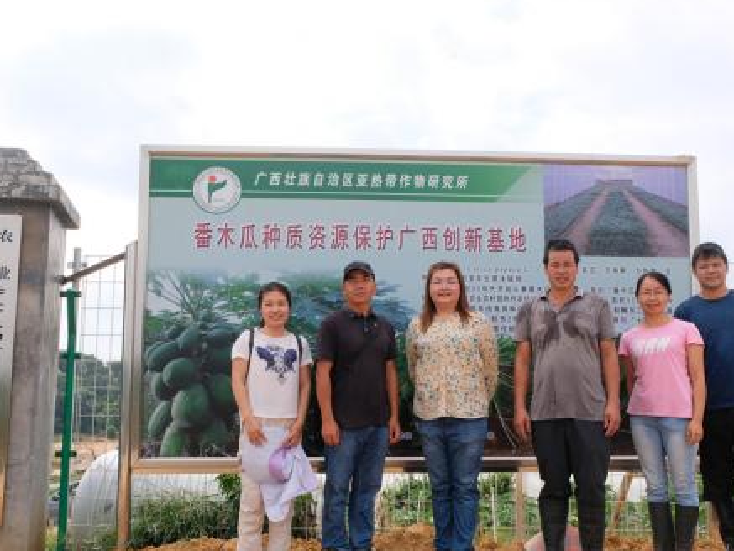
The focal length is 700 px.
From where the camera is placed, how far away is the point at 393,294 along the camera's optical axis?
16.0ft

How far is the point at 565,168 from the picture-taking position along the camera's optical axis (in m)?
5.15

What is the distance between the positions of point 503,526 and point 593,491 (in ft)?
6.84

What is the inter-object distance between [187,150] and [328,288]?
138 cm

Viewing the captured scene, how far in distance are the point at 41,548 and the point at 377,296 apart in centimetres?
272

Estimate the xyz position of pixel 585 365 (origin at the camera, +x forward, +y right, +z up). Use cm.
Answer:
(384, 119, -49)

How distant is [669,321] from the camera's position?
402 cm

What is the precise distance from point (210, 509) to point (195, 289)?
171 cm

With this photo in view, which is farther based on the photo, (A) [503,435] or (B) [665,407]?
(A) [503,435]

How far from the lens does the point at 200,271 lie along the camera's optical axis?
479 cm

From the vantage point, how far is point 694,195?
17.0 feet

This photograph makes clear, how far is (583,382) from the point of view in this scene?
3807 millimetres

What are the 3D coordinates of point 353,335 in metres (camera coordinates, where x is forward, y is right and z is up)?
(3.97, -0.08, -0.34)

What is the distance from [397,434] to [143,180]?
2.49 metres

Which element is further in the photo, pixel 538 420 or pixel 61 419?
pixel 61 419

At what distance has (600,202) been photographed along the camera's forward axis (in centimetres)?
515

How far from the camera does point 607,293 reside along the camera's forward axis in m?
5.03

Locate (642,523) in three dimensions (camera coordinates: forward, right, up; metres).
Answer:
(5.51, 2.17, -1.96)

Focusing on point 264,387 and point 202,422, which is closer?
point 264,387

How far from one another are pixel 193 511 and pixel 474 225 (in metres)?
2.94

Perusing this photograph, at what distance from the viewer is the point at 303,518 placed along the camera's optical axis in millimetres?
5254
